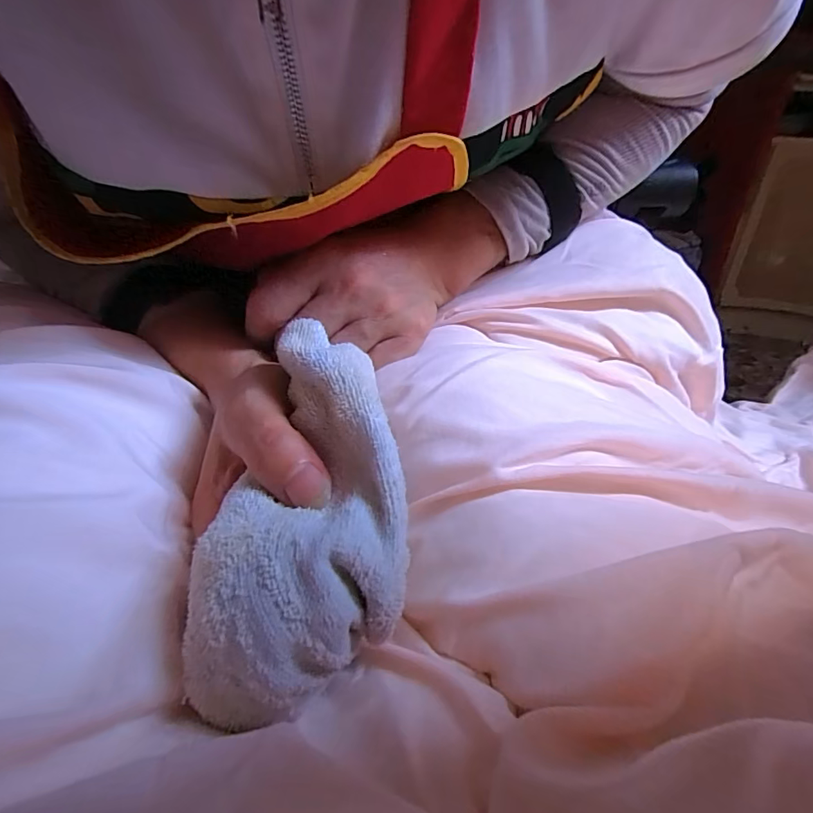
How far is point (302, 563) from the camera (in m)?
0.135
